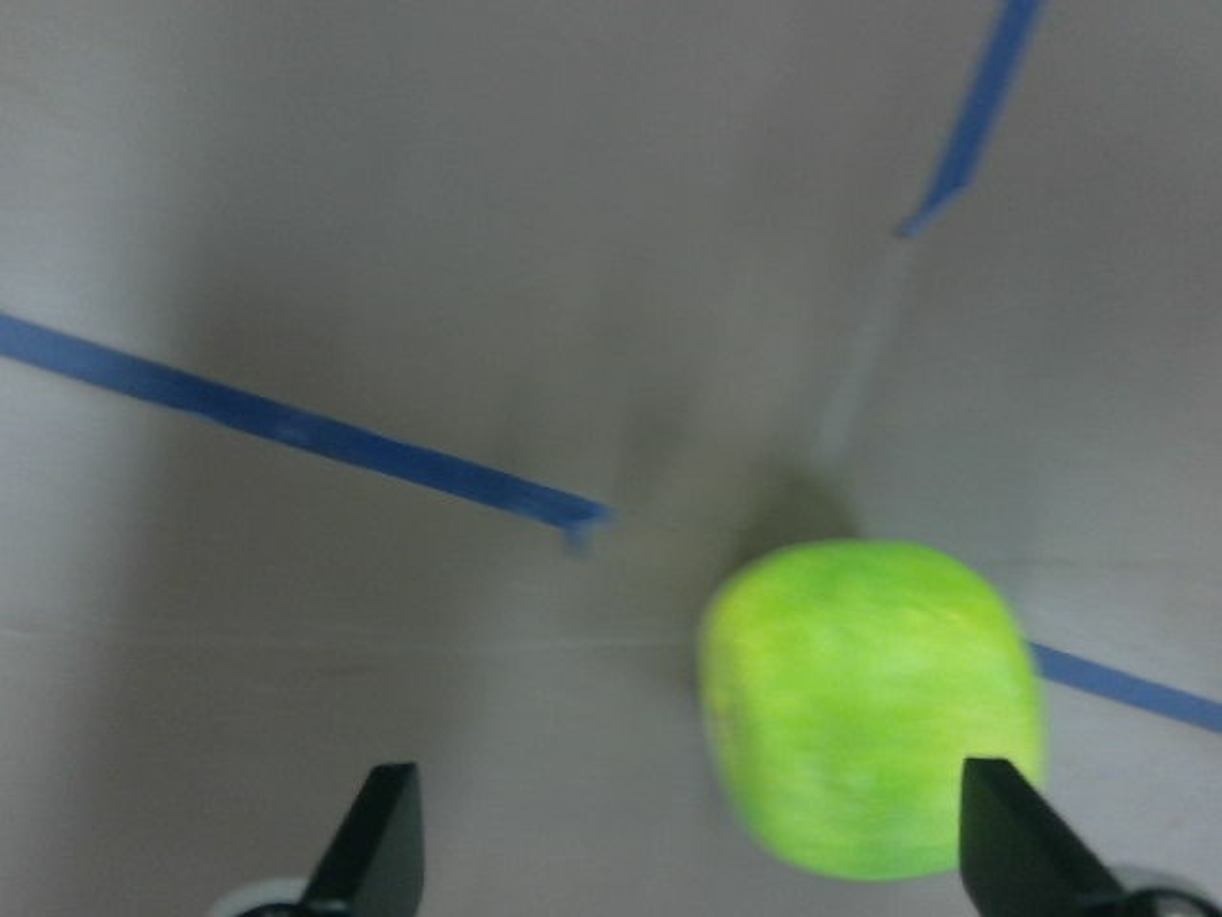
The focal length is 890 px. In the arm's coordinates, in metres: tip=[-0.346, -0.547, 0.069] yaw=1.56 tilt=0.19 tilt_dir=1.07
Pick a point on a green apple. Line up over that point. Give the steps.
Green apple: at (863, 663)
Going straight down, the gripper lands at: (610, 607)
Gap right in the picture: about 0.045 m
Gap up in the picture: about 0.006 m (measured in the arm's xy plane; from this camera angle, the point appears below the landing spot)
Picture right, in the arm's axes = (cos(yaw), sin(yaw)) = (cos(1.56), sin(1.56)) = (0.011, 1.000)
Picture up, in the arm's axes = (-sin(yaw), cos(yaw)) = (-1.000, 0.011)
Move = gap right * picture right + gap up * picture up = 0.045 * (0.011, 1.000) + 0.006 * (-1.000, 0.011) = (-0.006, 0.045) m
New position = tip + move = (-0.346, -0.547) + (-0.006, 0.045) = (-0.352, -0.502) m
Length of the move = sqrt((-0.006)^2 + 0.045^2) = 0.045 m
Lined up already (within 0.02 m)? 0.045 >= 0.02, so no
